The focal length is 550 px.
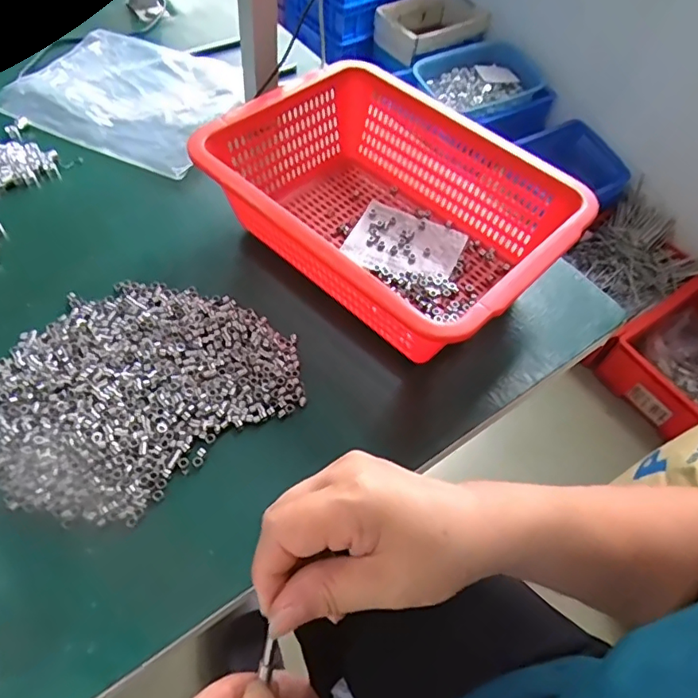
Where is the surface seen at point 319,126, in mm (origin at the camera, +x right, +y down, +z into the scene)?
(-31, -238, 591)

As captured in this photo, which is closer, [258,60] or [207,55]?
[258,60]

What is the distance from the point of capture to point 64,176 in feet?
1.93

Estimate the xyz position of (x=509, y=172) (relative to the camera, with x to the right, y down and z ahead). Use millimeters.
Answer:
(151, -165, 516)

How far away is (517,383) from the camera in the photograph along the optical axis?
467mm

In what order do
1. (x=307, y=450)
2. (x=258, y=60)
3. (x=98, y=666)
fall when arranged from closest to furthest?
(x=98, y=666) < (x=307, y=450) < (x=258, y=60)

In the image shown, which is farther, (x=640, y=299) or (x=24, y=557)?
(x=640, y=299)

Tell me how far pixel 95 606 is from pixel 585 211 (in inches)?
18.49

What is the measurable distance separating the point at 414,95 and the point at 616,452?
3.429 feet

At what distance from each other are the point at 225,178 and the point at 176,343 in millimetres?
143

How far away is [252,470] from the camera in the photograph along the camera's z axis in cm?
41.7

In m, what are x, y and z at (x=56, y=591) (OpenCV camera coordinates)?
(-0.190, 0.158, 0.359)

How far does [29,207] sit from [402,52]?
60.92 inches

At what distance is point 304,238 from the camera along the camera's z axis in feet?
1.37

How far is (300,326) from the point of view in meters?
0.49

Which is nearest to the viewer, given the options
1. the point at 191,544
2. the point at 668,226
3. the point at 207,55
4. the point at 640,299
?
the point at 191,544

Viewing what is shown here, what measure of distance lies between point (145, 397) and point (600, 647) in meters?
0.45

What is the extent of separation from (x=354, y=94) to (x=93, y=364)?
1.249ft

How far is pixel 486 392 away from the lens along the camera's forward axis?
46.2 cm

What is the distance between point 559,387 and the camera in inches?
53.98

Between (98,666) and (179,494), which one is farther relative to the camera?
(179,494)

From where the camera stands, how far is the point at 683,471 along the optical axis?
3.038 ft

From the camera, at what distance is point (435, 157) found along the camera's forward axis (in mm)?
563
